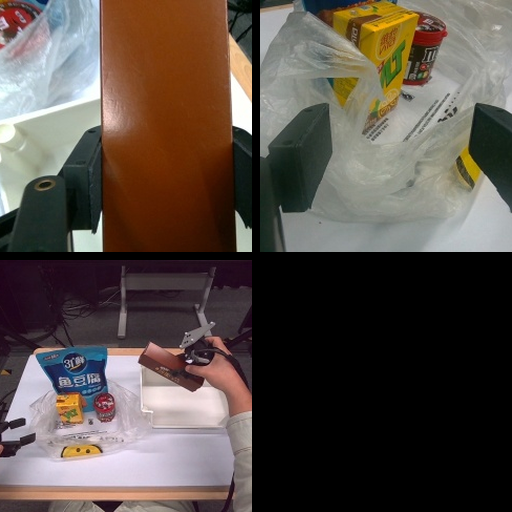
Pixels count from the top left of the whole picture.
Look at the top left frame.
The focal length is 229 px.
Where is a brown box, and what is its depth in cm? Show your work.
Position in the image: (163, 105)
Endpoints: (102, 126), (230, 125)
Size in pixels = sqrt((230 - 102)^2 + (126 - 125)^2) = 128 px
Actual size: about 4.6 cm
Distance = focal length * actual size / size in pixels = 229 * 4.6 / 128 = 8.2 cm
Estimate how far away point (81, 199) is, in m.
0.069
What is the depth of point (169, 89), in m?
0.082
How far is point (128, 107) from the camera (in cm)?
8.2
